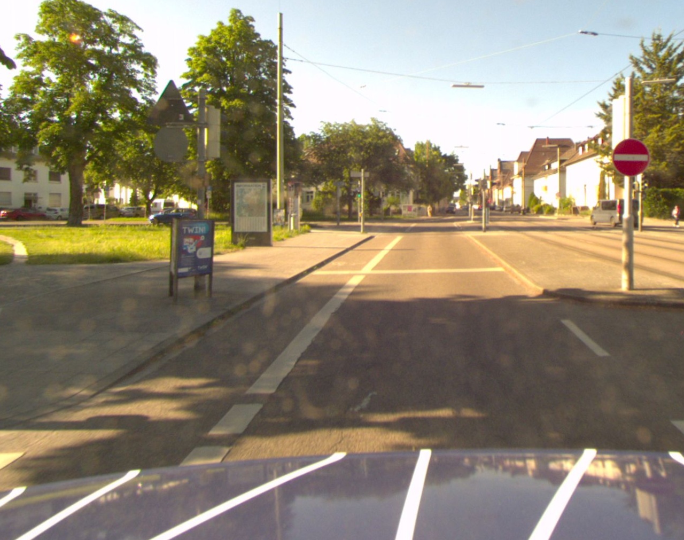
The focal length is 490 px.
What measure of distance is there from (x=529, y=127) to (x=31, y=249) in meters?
21.3

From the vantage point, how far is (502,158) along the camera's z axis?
41.1m

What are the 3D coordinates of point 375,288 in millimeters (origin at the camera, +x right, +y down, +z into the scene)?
(752, 351, 9768)

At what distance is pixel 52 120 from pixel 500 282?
35.5 meters

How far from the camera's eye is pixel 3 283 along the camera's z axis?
34.9 feet

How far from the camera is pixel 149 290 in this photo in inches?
391

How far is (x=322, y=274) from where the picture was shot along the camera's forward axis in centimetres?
1221

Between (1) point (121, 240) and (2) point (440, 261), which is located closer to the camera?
(2) point (440, 261)

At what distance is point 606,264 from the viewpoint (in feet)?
38.6

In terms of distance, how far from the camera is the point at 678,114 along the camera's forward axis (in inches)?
1411

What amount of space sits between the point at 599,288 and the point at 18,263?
1464 centimetres

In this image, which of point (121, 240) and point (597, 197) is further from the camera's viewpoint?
point (597, 197)

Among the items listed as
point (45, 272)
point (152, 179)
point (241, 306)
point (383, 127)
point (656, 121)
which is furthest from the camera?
point (383, 127)

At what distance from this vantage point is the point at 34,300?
356 inches

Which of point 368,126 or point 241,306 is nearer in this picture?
point 241,306

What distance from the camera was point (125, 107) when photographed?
34.2 metres

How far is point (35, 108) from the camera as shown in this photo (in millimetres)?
32928

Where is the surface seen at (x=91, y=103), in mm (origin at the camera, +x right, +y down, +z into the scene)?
(-15172, -10548, 32464)

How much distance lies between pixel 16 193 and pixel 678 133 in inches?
2779

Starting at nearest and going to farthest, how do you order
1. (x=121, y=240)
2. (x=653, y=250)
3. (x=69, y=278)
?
(x=69, y=278), (x=653, y=250), (x=121, y=240)

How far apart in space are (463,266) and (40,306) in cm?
872

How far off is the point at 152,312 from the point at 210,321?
1187mm

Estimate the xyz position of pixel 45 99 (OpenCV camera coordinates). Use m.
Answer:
(-17.84, -10.72, 32.71)
